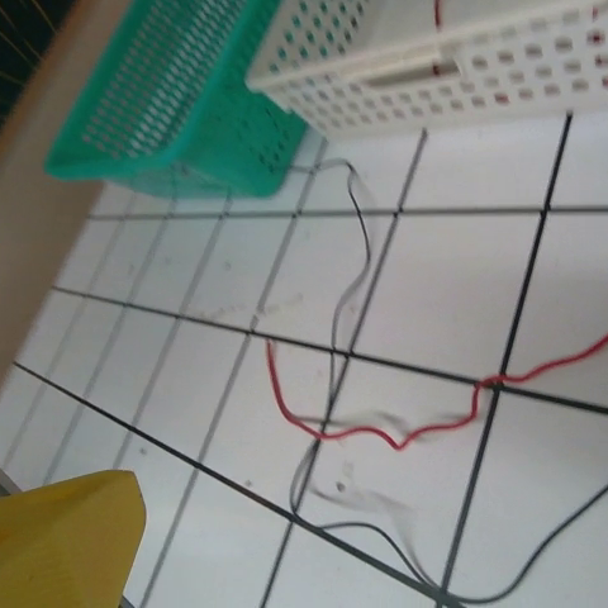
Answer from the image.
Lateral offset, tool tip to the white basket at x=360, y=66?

12 millimeters to the left.

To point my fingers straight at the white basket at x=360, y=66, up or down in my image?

Up.

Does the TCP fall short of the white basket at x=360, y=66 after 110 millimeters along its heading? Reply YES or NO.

YES.

